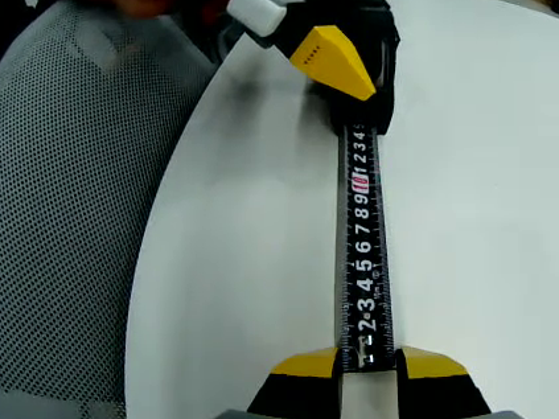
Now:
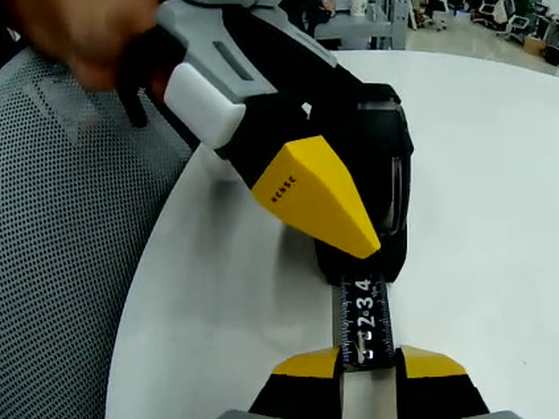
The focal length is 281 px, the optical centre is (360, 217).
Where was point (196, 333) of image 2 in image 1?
[230, 188]
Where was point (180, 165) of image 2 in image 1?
[206, 79]
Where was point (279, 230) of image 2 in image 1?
[299, 110]
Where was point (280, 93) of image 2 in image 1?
[307, 1]
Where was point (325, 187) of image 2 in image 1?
[341, 47]
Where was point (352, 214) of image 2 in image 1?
[357, 70]
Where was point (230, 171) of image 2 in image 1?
[254, 77]
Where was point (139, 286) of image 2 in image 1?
[176, 167]
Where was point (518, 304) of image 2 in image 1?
[496, 162]
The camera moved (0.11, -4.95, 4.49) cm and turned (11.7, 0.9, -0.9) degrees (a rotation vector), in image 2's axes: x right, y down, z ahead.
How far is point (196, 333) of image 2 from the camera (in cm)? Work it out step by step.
Same point in image 1: (230, 188)
Lens distortion: too large to triangulate
Depth ≈ 12.6 cm
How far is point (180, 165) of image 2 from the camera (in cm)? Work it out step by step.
Same point in image 1: (206, 79)
Lens distortion: too large to triangulate
Depth ≈ 23.2 cm
